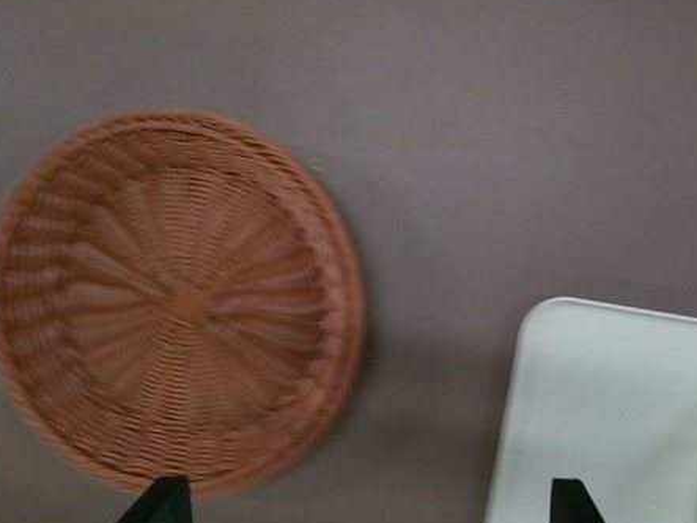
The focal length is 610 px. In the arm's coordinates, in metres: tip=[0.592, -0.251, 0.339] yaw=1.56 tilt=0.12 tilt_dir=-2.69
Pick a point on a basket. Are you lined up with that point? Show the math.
Basket: at (173, 290)
Where the gripper would land: (426, 328)
Offset right in the picture ~ -0.204 m
Offset up in the picture ~ 0.034 m
Picture right, in the arm's axes = (cos(yaw), sin(yaw)) = (cos(1.56), sin(1.56)) = (0.011, 1.000)
Picture up, in the arm's axes = (-sin(yaw), cos(yaw)) = (-1.000, 0.011)
Move = offset right * picture right + offset up * picture up = -0.204 * (0.011, 1.000) + 0.034 * (-1.000, 0.011) = (-0.036, -0.204) m
New position = tip + move = (0.592, -0.251) + (-0.036, -0.204) = (0.556, -0.455) m
Distance to move = sqrt((-0.036)**2 + (-0.204)**2) = 0.207 m
Lined up (within 0.02 m)? 0.207 >= 0.02, so no
